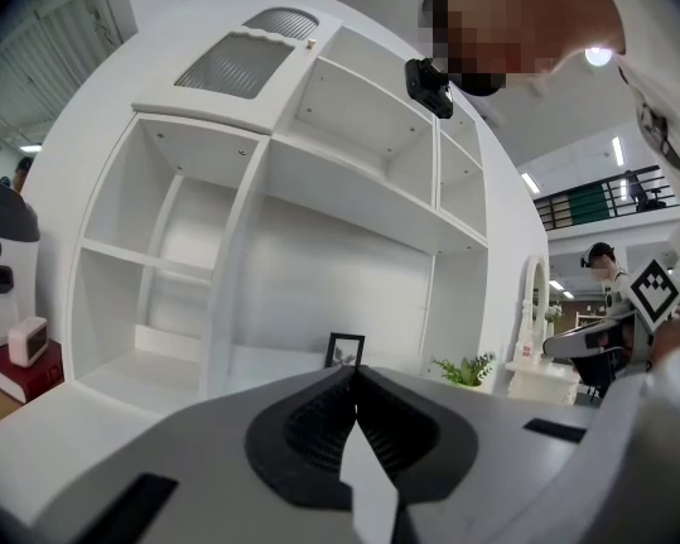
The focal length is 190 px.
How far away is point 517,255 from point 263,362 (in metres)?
1.618

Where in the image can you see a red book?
(24, 371)

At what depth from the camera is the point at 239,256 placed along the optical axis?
0.342 metres

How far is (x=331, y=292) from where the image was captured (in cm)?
61.9

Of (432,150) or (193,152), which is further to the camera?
(432,150)

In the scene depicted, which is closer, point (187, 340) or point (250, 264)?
point (187, 340)

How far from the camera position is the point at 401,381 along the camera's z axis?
84 mm

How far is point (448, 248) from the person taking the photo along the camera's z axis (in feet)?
2.064

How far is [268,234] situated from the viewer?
565 millimetres

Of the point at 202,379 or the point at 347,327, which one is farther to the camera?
the point at 347,327

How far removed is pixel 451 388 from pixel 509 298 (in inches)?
53.52

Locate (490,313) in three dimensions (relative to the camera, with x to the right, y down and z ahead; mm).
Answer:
(823, 230, 861)

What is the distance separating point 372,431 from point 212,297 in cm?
26.1

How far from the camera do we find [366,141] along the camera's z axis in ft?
1.998

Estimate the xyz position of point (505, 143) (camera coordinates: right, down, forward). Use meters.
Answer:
(3.668, -2.926, 2.910)

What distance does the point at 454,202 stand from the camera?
67.5 centimetres

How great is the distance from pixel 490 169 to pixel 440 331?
1.179 m

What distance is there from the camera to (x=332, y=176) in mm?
377
